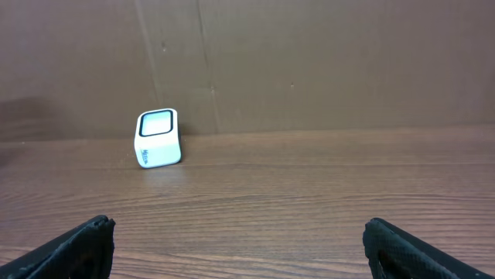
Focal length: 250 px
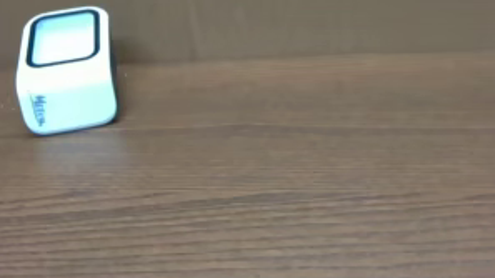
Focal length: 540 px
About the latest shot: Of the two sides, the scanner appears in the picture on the left.
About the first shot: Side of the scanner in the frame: left.
